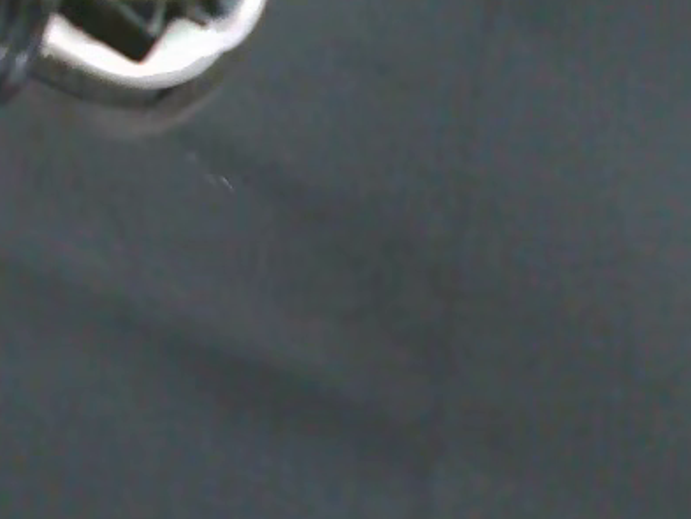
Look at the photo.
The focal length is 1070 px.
Question: So which is further, the surface at 472,280 or the surface at 496,21?
Answer: surface at 496,21

Question: Checking: how far is the surface at 46,465 from my camera right now in millimetres? Leave out the unit.
Answer: 297

Question: quick check: the surface at 503,470 or the surface at 217,402 closer to cam?
Answer: surface at 217,402

Question: How far do you reckon the surface at 87,134 is from the surface at 472,280 in millimetres? Leave out the unit.
Answer: 157

Question: Compute the depth of the surface at 129,233 in camera coordinates. (Unit: millimetres) Leave out the unit.
Answer: 343

Question: dist the surface at 129,233 to the surface at 503,470 in millimetres? Leave out the unit.
Answer: 158

Question: Give the depth of the surface at 87,134 relative to the camera. (Unit: millimetres) Leave out the unit.
Answer: 350

